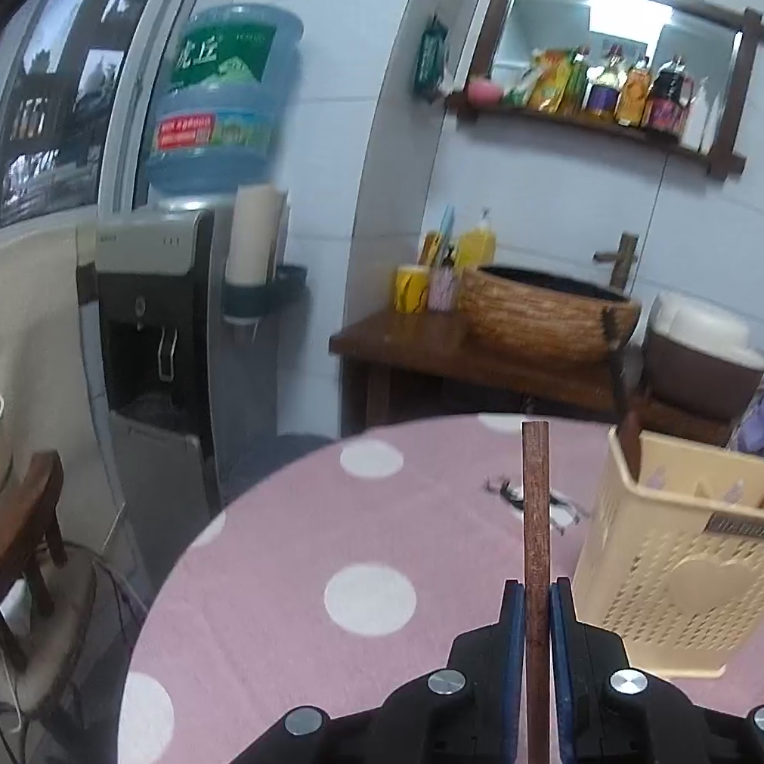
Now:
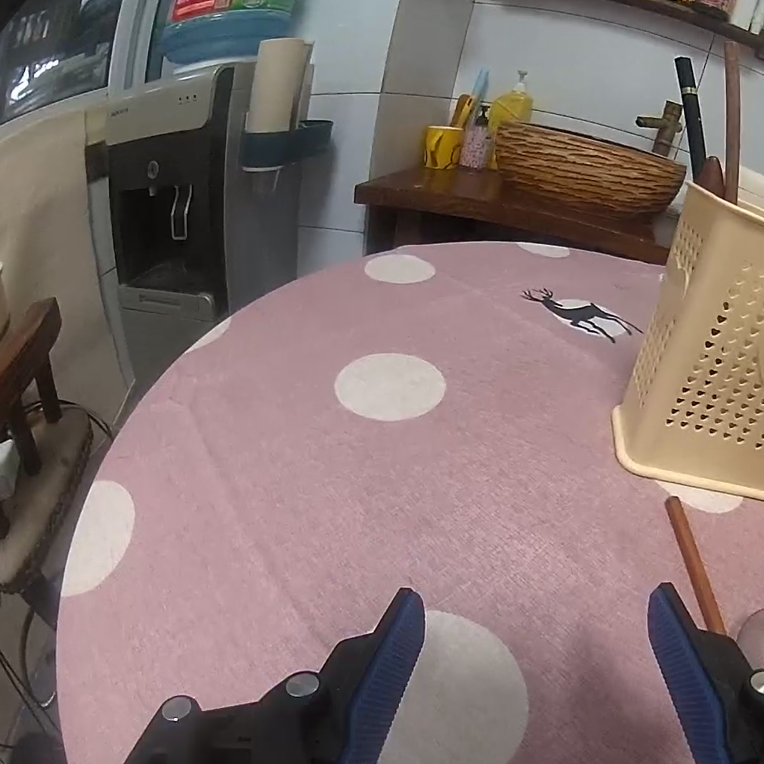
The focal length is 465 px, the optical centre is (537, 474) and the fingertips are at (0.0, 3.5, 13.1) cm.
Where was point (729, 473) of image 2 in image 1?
[655, 663]
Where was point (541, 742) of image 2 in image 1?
out of view
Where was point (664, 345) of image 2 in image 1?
[591, 577]
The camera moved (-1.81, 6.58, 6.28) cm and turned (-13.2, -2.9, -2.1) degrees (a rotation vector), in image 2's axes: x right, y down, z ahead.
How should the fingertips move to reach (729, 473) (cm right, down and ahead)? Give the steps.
In image 1: (655, 663)
Lens distortion: too large to triangulate
Estimated depth ≈ 25.8 cm
Right of the camera ≈ 11.3 cm
Down from the camera ≈ -0.1 cm
From the fingertips = (right, down, depth) − fingertips = (11.3, -0.1, 25.8) − (0.0, 3.5, 13.1) = (11.3, -3.6, 12.7) cm
If I closed now, would that point be between the fingertips? no
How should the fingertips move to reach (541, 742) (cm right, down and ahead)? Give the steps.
In image 1: out of view, so can't triangulate
Estimated depth ≈ 14.7 cm
Right of the camera ≈ 0.1 cm
Down from the camera ≈ 9.6 cm
From the fingertips = (right, down, depth) − fingertips = (0.1, 9.6, 14.7) − (0.0, 3.5, 13.1) = (0.1, 6.1, 1.6) cm
If I closed now, would that point be between the fingertips? no
